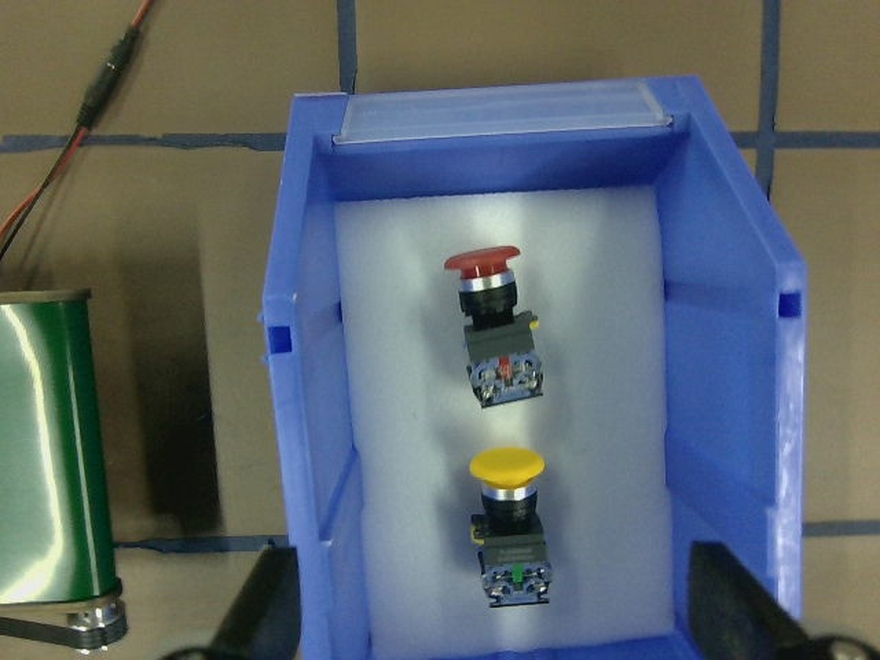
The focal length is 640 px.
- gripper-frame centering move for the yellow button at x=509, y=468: right: 2.3 cm, down: 3.5 cm
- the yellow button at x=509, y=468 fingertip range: 18.0 cm
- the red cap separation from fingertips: 18.9 cm
